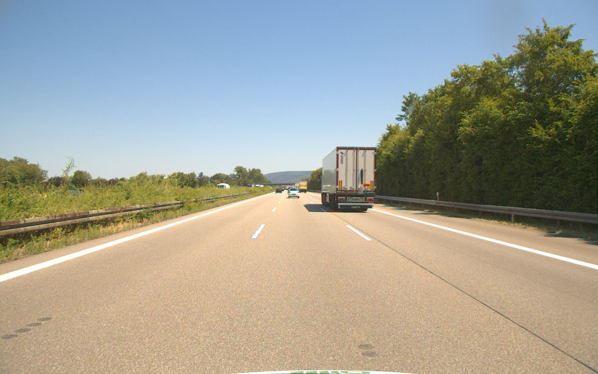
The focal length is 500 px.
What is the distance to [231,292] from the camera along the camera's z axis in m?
7.34

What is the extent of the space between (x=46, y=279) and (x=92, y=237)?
21.6ft

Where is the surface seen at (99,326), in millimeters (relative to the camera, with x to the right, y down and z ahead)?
(-2219, 1478, 5460)

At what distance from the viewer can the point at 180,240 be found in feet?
46.4

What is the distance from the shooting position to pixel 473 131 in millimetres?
33338

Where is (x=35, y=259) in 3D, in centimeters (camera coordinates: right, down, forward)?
(-554, 149, 1037)

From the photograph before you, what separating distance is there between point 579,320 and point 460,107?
3360cm

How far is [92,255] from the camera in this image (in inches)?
439

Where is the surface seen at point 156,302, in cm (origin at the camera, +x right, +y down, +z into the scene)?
(-198, 151, 673)

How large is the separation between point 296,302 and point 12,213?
26.2ft

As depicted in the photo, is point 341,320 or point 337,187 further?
point 337,187

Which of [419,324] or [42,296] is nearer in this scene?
[419,324]

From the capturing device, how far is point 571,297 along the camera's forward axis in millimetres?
7195

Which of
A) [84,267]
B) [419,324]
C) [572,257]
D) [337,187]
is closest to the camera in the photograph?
[419,324]

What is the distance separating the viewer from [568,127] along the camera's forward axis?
23.4 metres

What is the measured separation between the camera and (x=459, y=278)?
8660mm

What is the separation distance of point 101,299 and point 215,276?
2.11 m

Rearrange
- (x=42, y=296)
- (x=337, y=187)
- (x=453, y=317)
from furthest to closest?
(x=337, y=187)
(x=42, y=296)
(x=453, y=317)

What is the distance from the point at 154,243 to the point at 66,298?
22.3 ft

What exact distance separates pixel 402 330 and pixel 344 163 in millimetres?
26261

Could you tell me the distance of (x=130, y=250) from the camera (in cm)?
1206

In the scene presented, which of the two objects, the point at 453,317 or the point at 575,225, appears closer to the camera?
the point at 453,317

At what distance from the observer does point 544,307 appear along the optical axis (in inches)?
259
